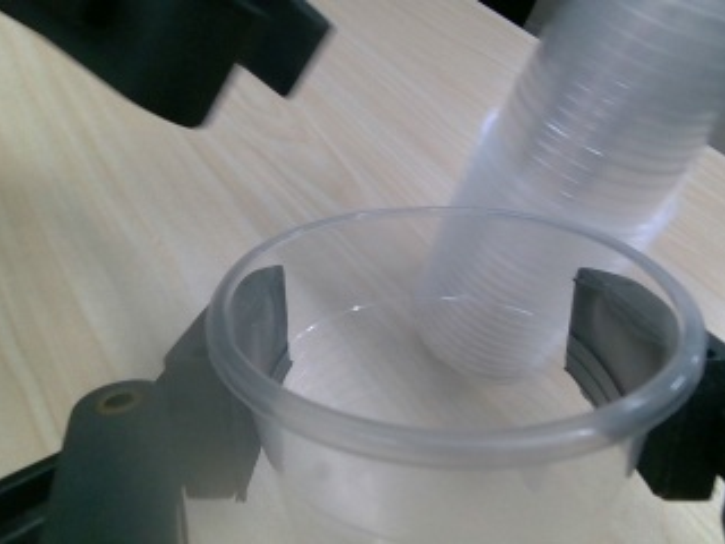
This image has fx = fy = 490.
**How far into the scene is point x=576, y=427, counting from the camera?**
About 2.3 in from the camera.

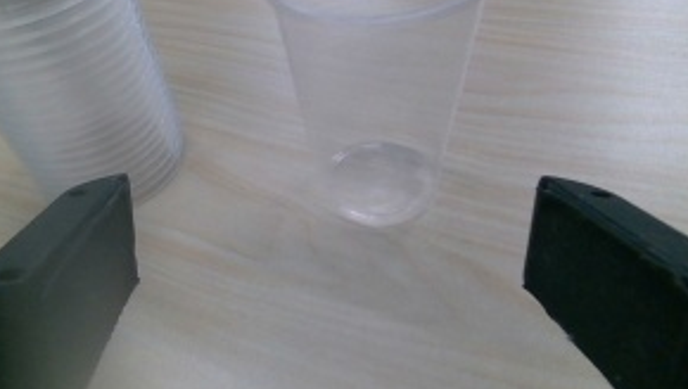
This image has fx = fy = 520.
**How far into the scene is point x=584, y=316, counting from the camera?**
About 3.6 in from the camera.

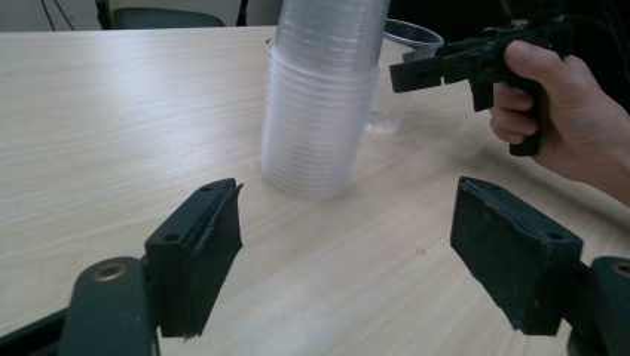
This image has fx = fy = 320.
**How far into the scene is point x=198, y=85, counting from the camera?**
About 13.3 in from the camera.

